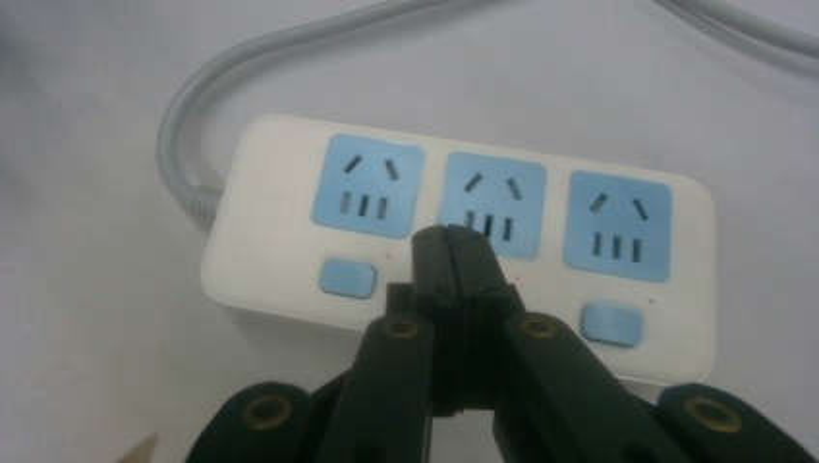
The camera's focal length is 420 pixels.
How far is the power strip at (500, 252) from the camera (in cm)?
13.8
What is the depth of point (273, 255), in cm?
13.9
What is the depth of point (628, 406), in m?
0.054
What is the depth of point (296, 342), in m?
0.161
